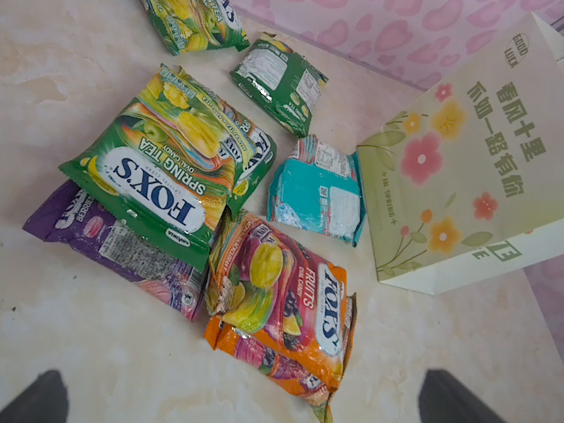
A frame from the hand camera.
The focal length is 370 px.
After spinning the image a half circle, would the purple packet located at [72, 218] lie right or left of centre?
right

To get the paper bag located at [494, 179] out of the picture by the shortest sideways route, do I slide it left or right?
right

